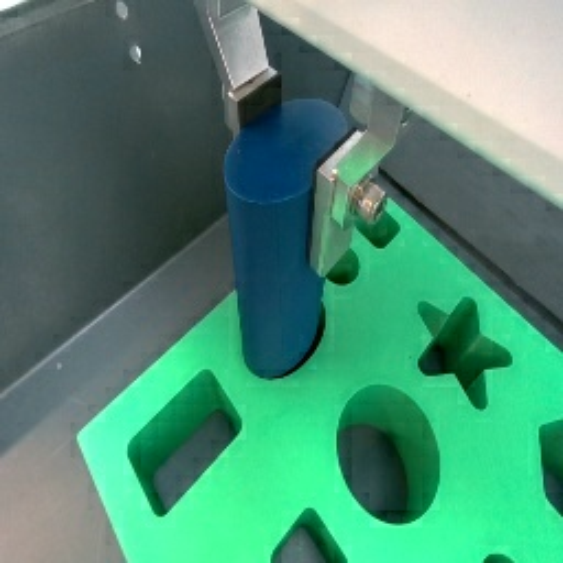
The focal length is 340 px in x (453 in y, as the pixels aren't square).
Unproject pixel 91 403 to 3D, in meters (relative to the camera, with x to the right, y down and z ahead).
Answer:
(-0.127, 0.063, 0.235)

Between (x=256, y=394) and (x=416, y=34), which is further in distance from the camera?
(x=256, y=394)

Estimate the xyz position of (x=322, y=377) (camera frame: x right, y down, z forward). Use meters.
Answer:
(0.026, 0.040, 0.193)

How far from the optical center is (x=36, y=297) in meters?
0.233

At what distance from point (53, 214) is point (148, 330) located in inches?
3.41

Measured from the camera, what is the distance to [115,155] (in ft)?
0.776

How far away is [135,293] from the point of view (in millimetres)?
276

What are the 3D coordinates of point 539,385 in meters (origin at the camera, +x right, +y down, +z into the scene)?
(0.149, 0.044, 0.191)

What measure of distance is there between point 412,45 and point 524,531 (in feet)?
0.582

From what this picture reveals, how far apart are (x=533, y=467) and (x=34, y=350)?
1.026 ft

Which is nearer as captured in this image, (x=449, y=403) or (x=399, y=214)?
(x=449, y=403)

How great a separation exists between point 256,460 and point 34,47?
0.687 feet

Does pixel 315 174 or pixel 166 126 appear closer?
pixel 315 174

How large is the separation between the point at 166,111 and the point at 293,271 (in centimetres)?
16.6

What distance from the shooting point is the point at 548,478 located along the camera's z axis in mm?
216

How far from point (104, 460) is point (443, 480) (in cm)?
17.0

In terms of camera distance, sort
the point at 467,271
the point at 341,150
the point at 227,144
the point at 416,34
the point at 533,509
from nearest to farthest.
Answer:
the point at 416,34 < the point at 341,150 < the point at 533,509 < the point at 467,271 < the point at 227,144

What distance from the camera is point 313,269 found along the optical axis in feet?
0.483

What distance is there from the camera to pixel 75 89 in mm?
209

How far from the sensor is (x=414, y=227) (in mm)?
243

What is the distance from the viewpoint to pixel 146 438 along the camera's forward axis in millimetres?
187

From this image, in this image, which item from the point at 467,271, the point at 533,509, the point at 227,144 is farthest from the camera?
the point at 227,144

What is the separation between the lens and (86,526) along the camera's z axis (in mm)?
202
